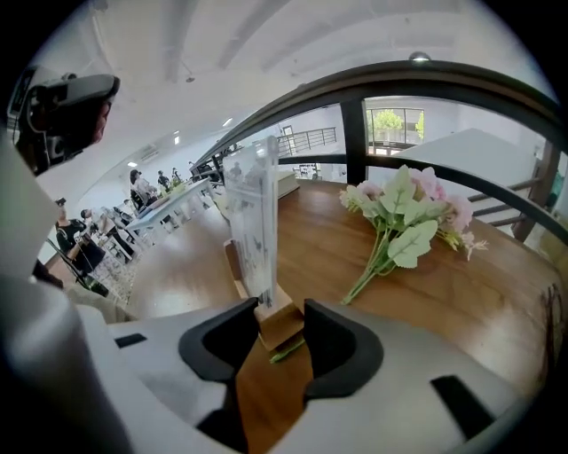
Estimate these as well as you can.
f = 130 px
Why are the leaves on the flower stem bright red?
The leaves are actually green, not red.
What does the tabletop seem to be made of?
Brown wood
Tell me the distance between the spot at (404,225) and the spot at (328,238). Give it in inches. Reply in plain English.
That's roughly 4 inches.
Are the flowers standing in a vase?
No, they are lying directly on the wooden surface.
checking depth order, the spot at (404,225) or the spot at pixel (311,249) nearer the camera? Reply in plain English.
It's the spot at (404,225).
